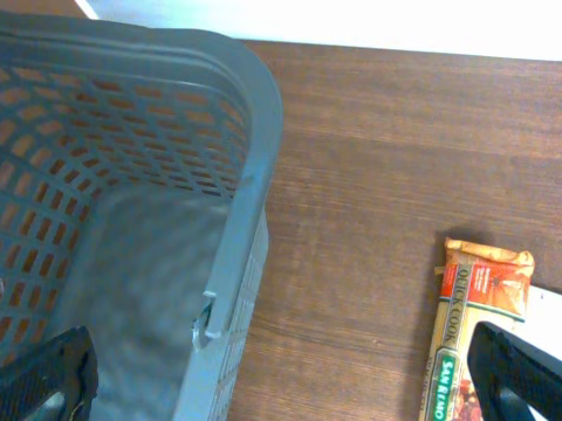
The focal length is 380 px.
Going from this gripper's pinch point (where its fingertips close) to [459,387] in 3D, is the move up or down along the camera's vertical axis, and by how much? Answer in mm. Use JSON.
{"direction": "down", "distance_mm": 144}

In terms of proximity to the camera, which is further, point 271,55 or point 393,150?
point 271,55

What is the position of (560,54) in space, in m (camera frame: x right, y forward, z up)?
(0.376, 0.503, 0.211)

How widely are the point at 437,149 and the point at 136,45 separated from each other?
0.392 meters

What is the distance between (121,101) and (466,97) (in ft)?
1.436

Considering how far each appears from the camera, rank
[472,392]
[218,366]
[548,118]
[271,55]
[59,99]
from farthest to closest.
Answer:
[271,55] > [548,118] > [472,392] > [59,99] > [218,366]

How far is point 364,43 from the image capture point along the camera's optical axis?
556 mm

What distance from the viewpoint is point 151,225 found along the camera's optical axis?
18.92 inches

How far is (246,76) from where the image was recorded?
0.729 feet

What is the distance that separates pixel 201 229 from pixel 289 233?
110mm

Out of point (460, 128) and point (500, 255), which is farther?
point (460, 128)

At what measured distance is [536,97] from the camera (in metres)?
0.500

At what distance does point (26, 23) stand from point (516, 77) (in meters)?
0.560

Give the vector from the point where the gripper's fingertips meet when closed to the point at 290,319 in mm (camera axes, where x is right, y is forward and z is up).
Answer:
(12, 358, -97)

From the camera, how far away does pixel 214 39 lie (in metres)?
0.235

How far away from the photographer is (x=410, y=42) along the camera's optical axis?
0.537 meters

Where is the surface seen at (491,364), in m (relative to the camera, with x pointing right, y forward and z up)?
(0.047, 0.084, -0.034)

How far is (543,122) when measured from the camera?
19.25 inches

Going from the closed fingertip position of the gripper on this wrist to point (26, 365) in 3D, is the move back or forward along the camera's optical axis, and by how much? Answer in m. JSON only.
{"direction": "back", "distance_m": 0.022}

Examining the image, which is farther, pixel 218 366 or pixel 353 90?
pixel 353 90

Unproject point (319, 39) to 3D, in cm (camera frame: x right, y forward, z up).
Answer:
(5.7, 56.6, 25.6)

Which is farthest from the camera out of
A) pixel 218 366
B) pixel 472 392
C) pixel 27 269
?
pixel 27 269

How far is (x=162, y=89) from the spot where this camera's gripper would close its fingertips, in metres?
0.233

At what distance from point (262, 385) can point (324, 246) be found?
17.8 centimetres

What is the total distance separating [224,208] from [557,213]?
0.406 meters

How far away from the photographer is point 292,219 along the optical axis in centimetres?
49.1

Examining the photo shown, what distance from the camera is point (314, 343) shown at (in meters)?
0.442
